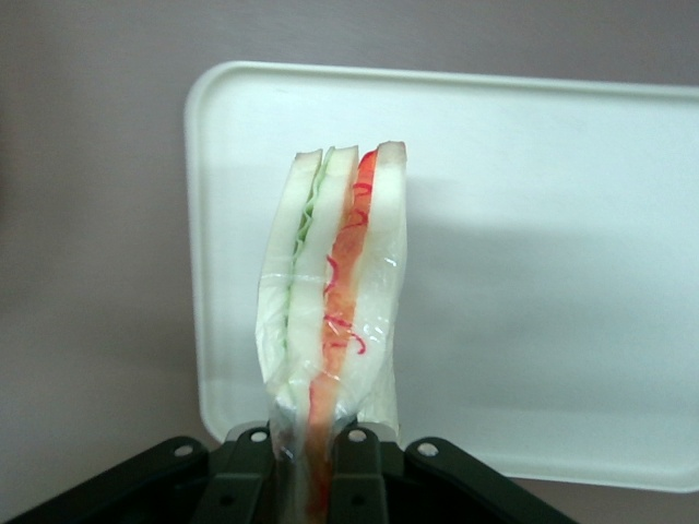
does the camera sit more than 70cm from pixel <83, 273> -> No
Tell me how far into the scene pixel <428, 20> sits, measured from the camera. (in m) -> Around 0.238m
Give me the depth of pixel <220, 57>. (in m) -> Around 0.250m
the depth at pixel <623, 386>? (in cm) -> Around 29.2cm
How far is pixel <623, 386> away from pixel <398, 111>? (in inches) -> Around 9.5in
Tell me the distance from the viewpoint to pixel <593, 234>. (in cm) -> Around 26.3cm
